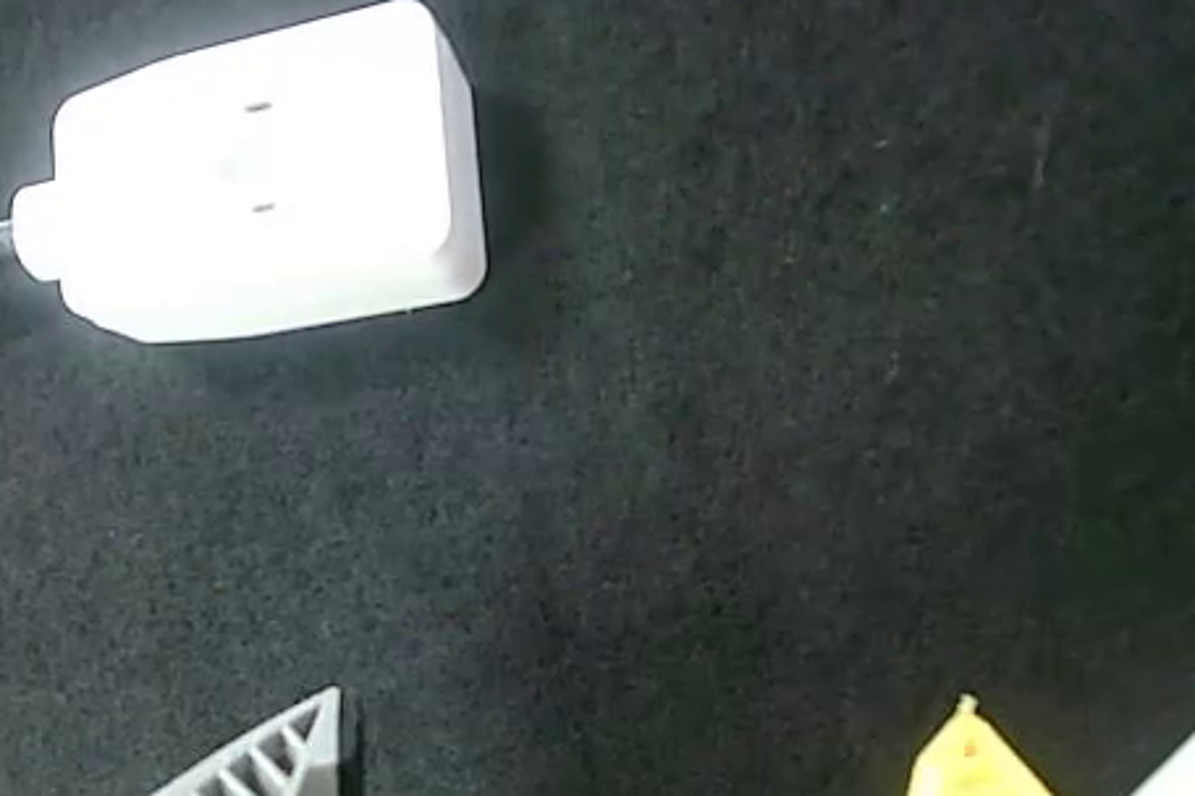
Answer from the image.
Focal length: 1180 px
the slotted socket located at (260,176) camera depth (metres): 0.116
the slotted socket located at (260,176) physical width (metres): 0.029
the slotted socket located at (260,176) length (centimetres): 5.1
